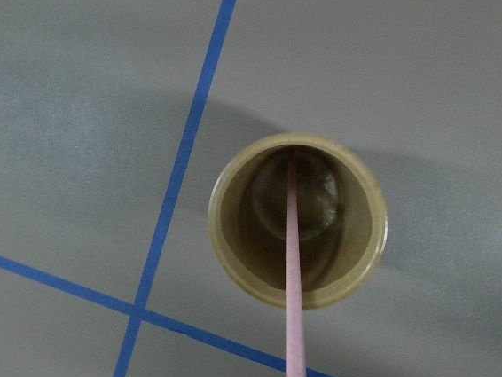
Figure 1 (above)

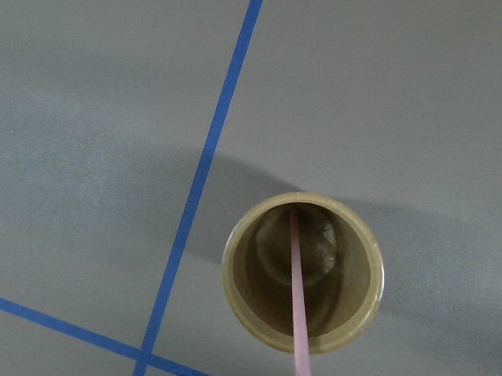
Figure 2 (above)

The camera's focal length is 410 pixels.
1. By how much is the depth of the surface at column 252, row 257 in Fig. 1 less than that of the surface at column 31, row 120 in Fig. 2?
5 inches
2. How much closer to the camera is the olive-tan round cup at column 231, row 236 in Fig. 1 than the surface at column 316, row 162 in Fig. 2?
5 inches
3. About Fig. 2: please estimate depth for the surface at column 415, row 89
13 inches
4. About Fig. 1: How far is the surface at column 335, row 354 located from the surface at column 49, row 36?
13 inches
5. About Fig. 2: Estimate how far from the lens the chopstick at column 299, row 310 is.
9 inches
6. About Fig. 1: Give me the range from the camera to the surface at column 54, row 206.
13 inches
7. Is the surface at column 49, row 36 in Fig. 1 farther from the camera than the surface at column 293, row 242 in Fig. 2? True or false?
true
